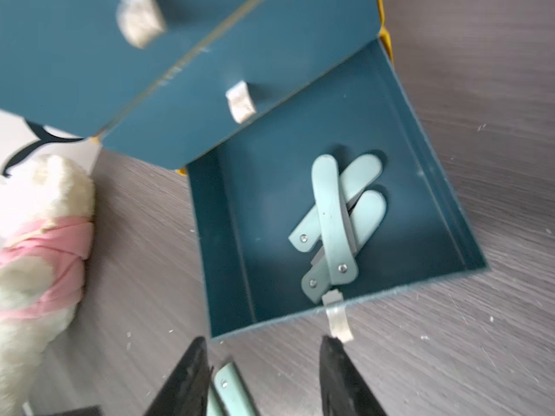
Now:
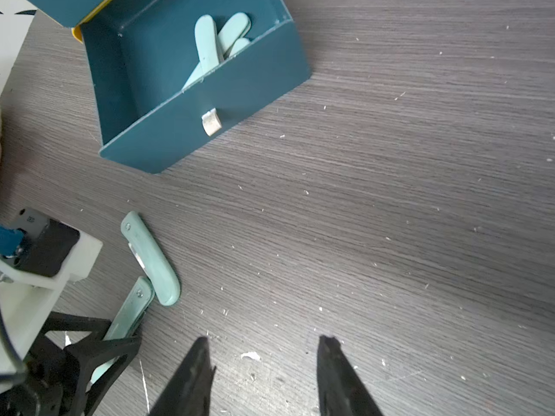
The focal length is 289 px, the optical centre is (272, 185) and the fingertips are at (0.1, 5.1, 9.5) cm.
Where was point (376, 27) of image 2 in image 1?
out of view
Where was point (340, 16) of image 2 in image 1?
[520, 188]
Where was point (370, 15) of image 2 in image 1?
out of view
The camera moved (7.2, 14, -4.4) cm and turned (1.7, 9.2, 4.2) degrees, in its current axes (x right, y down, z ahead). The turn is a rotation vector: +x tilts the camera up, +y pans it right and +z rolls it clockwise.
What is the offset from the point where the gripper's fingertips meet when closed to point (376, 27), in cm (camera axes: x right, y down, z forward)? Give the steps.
Match in image 1: out of view, so can't triangulate
Depth by eye: about 24.8 cm
Right of the camera: about 9.0 cm
Down from the camera: about -12.7 cm
From the fingertips = (right, down, depth) - fingertips = (9.0, -12.7, 24.8) - (0.1, 5.1, 9.5) = (8.9, -17.8, 15.3) cm
Between the fingers? no
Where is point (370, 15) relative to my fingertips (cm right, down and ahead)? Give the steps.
Match in image 1: out of view, so can't triangulate
Depth by eye: about 25.2 cm
Right of the camera: about 8.6 cm
Down from the camera: about -13.8 cm
From the fingertips = (right, down, depth) - fingertips = (8.6, -13.8, 25.2) - (0.1, 5.1, 9.5) = (8.5, -18.9, 15.7) cm
Between the fingers? no
